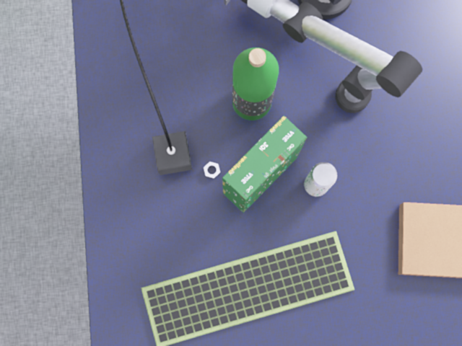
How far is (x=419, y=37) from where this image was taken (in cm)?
166.7

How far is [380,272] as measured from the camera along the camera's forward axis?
1.579m

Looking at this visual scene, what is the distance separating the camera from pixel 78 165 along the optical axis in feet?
8.426

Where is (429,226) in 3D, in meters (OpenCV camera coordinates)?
(0.421, 0.114, 1.556)

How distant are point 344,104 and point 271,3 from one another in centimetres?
27.0

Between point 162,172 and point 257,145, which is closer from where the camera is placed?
point 257,145

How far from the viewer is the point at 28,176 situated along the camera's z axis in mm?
2561

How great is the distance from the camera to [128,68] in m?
1.652

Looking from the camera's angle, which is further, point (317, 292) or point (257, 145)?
point (317, 292)

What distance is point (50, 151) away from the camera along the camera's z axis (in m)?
2.576

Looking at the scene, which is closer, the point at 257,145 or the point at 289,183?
the point at 257,145

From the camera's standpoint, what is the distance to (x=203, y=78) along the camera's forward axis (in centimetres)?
164.9

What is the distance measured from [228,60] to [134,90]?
222 mm

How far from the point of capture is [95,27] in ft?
5.471

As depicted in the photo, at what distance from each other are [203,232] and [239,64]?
1.305ft

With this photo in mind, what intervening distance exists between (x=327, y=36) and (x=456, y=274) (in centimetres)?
56.7

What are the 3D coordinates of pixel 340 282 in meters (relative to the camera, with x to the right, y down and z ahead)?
(0.232, 0.232, 1.558)
